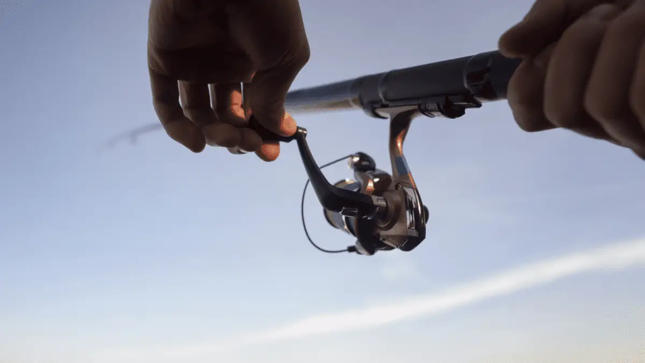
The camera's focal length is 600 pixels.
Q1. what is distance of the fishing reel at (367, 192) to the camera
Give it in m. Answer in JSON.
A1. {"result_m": 0.372}

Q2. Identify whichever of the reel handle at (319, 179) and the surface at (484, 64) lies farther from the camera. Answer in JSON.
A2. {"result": "reel handle at (319, 179)"}

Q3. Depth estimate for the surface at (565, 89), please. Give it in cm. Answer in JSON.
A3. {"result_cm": 17.1}

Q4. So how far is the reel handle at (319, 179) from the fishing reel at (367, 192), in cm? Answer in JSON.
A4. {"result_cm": 4.2}

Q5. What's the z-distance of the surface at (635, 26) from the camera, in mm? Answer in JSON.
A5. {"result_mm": 162}

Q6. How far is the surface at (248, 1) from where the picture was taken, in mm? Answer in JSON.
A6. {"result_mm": 249}

